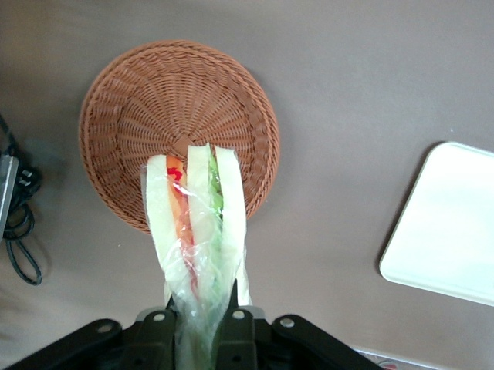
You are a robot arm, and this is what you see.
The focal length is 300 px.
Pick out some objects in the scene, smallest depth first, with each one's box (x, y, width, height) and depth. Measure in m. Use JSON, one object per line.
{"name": "brown wicker basket", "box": [80, 40, 199, 193], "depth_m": 0.450}
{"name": "white tray", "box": [380, 143, 114, 162], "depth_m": 0.529}

